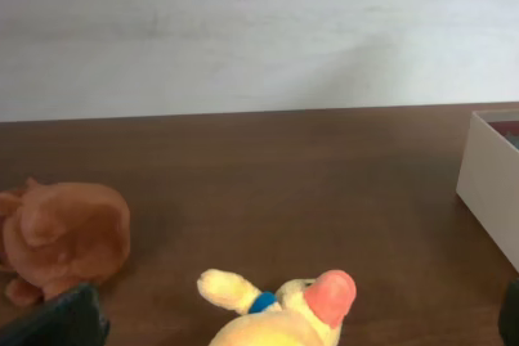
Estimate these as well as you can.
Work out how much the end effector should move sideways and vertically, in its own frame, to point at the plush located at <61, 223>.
6.7 inches left / 3.9 inches down
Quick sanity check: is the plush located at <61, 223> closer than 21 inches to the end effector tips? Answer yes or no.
yes
